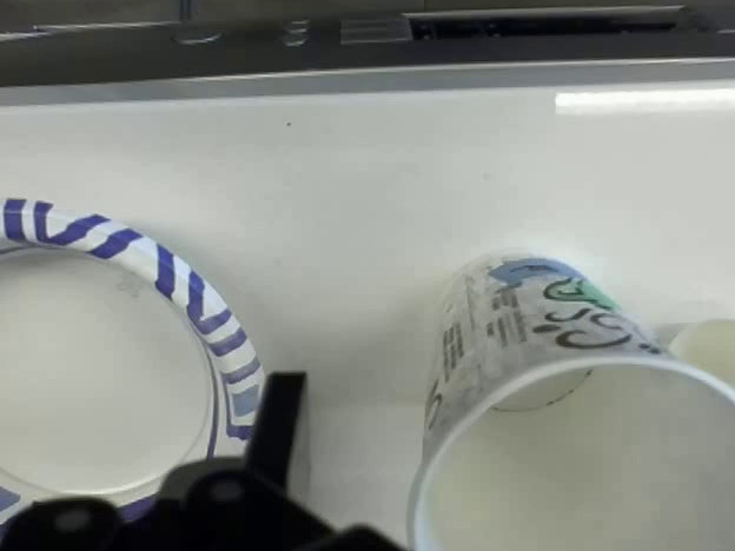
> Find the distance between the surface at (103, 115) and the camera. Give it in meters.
Roughly 0.281 m.
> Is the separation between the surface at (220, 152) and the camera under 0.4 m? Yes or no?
Yes.
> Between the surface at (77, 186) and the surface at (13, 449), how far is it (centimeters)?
Roughly 10.4 cm.
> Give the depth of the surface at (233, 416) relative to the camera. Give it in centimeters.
Roughly 28.3 cm.
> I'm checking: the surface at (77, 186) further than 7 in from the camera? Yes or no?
Yes.
